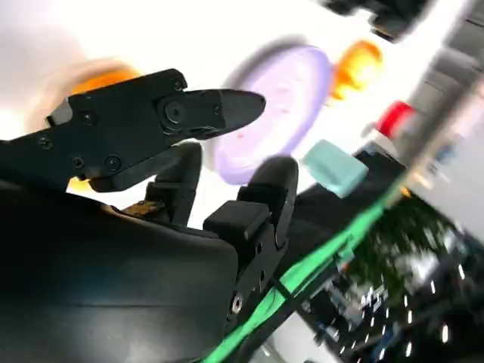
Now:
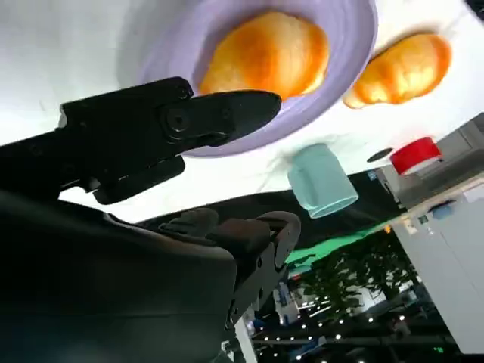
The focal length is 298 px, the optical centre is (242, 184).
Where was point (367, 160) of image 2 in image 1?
[361, 136]
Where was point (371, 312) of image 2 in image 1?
[430, 280]
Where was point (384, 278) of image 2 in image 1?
[426, 241]
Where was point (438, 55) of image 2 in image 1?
[373, 54]
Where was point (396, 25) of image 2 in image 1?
[339, 48]
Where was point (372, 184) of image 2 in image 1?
[375, 157]
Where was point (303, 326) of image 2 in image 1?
[371, 322]
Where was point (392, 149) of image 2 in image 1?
[374, 121]
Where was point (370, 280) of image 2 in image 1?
[413, 247]
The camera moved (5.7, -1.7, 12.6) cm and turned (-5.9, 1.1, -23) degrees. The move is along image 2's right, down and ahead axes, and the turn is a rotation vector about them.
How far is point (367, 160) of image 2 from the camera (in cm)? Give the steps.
Match in image 1: (361, 136)
Lens distortion: small
Corrected for the turn = (361, 136) rotated by (5.9, -1.1, 23) degrees = (371, 155)
Disparity in y = 155 − 160 = -5 px, too small to triangulate
Depth ≈ 67.0 cm
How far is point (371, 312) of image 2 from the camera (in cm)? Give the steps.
Match in image 1: (430, 280)
Lens distortion: small
Corrected for the turn = (430, 280) rotated by (5.9, -1.1, 23) degrees = (372, 308)
Disparity in y = 308 − 312 = -4 px, too small to triangulate
Depth ≈ 420.9 cm
